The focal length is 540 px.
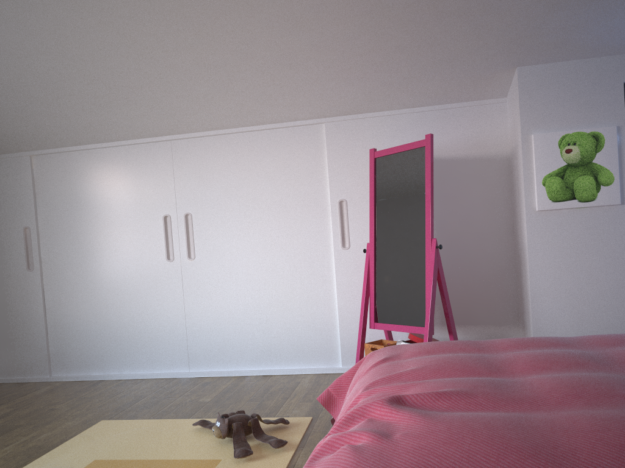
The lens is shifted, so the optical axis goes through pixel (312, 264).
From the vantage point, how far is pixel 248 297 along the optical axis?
12.7ft

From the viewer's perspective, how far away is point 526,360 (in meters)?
1.78

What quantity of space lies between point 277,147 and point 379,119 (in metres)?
0.73

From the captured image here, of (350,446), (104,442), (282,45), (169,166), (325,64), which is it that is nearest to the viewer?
(350,446)

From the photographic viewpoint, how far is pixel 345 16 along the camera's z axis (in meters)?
2.62

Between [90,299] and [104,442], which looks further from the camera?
[90,299]

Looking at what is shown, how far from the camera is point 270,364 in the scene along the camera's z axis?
3.86 meters

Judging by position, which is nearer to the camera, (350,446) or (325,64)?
(350,446)

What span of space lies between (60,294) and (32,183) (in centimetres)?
86

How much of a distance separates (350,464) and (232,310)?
9.24 feet

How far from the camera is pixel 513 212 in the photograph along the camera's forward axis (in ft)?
11.5

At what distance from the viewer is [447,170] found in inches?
141

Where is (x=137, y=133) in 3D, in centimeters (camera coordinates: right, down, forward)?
(-124, -93, 382)

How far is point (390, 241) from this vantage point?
329 cm

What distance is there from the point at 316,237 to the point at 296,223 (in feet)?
0.58

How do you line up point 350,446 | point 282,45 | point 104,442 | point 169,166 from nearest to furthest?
point 350,446 → point 104,442 → point 282,45 → point 169,166

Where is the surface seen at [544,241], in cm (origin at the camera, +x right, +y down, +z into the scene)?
(135, -13, 314)

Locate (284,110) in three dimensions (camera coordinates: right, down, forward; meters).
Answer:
(-0.19, -1.01, 3.56)

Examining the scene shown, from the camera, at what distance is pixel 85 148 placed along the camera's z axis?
4.00m

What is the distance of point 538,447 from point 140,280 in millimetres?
3395

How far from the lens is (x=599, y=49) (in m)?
2.97

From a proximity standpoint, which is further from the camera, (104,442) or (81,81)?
(81,81)

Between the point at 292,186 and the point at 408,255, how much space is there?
104 centimetres
